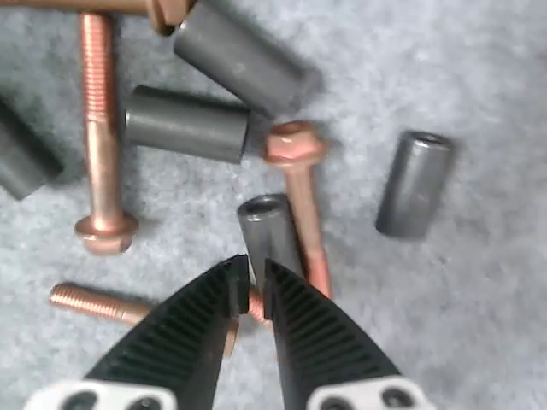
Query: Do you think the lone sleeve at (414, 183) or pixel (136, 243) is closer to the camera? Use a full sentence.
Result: For the lone sleeve at (414, 183) versus pixel (136, 243), closer to the camera is the lone sleeve at (414, 183).
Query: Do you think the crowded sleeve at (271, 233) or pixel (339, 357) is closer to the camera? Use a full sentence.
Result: For the crowded sleeve at (271, 233) versus pixel (339, 357), closer to the camera is pixel (339, 357).
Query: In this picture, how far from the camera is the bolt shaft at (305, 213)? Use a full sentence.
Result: From the look of it, the bolt shaft at (305, 213) is 13.3cm from the camera.
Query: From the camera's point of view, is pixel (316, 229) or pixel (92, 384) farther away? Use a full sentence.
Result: Looking at pixel (92, 384) and pixel (316, 229), the one further back is pixel (316, 229).
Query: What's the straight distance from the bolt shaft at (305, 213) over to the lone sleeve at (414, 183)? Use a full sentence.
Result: A string stretched from the bolt shaft at (305, 213) to the lone sleeve at (414, 183) would measure 3.7cm.
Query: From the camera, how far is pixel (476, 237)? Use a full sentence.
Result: From the look of it, pixel (476, 237) is 15.0cm from the camera.
